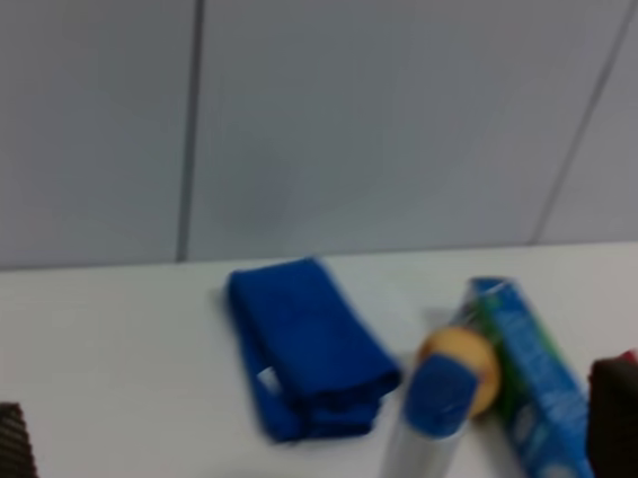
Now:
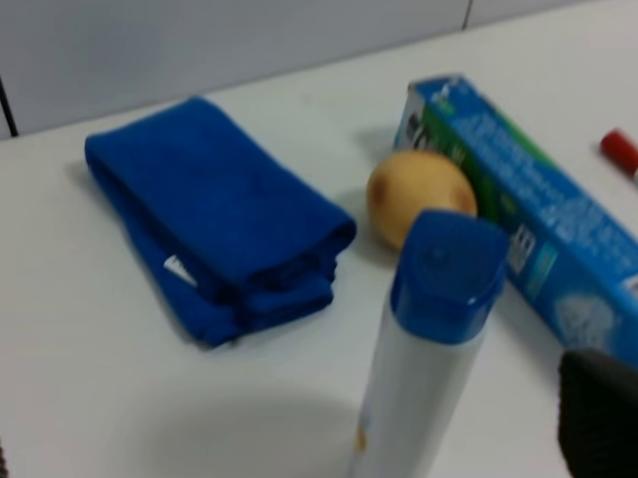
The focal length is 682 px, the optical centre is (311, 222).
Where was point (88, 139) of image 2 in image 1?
[232, 273]
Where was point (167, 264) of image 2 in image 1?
[261, 374]
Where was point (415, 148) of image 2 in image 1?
[464, 329]
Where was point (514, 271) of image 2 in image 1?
[520, 440]
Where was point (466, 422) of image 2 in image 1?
out of view
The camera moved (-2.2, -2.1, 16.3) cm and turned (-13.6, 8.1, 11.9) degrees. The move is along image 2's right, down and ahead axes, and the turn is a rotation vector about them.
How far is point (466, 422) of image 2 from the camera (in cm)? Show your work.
Same point in image 1: out of view, so can't triangulate
Estimated depth: about 36.3 cm
